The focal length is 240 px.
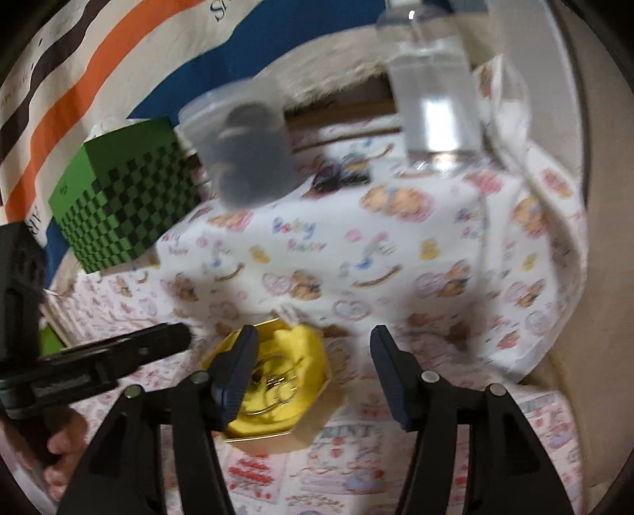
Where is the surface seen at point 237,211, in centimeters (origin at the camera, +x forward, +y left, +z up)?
(19.5, 6.6, 4.8)

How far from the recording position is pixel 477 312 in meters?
0.169

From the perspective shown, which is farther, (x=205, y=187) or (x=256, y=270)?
(x=205, y=187)

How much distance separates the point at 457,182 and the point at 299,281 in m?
0.148

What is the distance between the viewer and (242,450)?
0.142 metres

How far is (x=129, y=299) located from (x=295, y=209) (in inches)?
11.35

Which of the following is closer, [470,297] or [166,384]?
[470,297]

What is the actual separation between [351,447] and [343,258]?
142 millimetres

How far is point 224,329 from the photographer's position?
0.268 m

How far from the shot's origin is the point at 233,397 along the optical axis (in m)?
0.075

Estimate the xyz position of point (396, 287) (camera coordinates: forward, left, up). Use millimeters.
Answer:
(185, -65, -16)

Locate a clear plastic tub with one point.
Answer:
(245, 147)

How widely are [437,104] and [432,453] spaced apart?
0.715 feet

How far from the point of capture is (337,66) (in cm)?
15.5

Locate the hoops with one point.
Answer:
[277, 382]

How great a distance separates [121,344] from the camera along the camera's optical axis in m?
0.095

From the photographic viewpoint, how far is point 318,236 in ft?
0.560

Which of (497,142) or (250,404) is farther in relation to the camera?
(250,404)

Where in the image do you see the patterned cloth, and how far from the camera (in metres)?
[356, 254], 0.172 metres

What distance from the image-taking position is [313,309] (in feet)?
0.737
